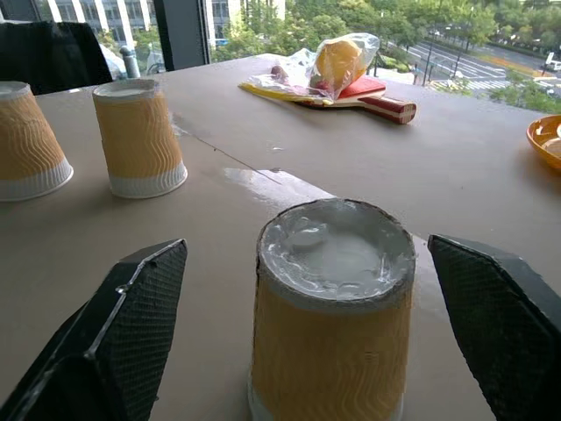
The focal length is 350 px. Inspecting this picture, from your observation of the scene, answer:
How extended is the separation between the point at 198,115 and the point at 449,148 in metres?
0.314

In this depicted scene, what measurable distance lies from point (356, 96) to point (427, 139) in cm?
13.9

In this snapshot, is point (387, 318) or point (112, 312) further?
point (387, 318)

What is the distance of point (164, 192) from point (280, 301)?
0.223 meters

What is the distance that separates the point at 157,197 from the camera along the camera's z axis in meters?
0.298

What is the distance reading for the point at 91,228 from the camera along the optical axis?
26.6 centimetres

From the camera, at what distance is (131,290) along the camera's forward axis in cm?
7.0

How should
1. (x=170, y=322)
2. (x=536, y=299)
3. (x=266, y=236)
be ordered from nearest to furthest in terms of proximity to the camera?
(x=536, y=299), (x=170, y=322), (x=266, y=236)

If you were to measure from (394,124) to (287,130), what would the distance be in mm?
137

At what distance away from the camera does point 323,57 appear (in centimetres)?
51.9

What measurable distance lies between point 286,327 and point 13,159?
0.318m

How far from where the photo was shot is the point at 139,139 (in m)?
0.294

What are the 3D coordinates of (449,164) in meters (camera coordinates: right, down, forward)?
(0.176, -0.044, 0.346)

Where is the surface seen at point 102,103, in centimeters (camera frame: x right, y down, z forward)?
(-13.5, -8.4, 27.7)

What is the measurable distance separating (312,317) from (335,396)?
3.4 centimetres

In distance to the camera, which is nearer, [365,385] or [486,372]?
[486,372]

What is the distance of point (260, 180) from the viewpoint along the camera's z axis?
0.318 metres

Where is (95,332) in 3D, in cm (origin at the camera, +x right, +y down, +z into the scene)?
(-3.1, 2.1, 6.0)

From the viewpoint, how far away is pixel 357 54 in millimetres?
513

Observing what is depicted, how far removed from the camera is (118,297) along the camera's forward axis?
0.067 m

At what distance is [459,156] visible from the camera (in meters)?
0.360

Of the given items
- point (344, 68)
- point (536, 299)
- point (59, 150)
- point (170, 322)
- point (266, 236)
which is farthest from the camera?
point (344, 68)
